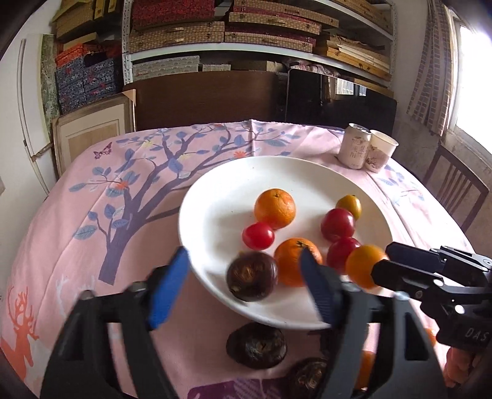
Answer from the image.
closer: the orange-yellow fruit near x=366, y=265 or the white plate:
the orange-yellow fruit
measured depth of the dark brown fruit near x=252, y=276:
12.4 centimetres
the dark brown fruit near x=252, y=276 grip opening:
3.7 centimetres
